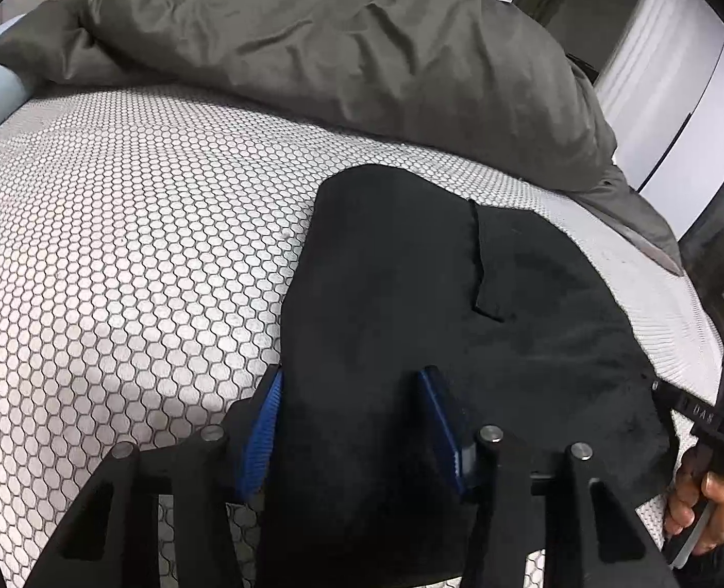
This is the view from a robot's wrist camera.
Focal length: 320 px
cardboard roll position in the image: Not visible.
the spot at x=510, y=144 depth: 40.5 cm.
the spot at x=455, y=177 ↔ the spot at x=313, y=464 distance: 38.9 cm.
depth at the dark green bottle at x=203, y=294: No dark green bottle visible.
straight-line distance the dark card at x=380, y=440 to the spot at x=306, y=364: Not visible.
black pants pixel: x=412, y=296
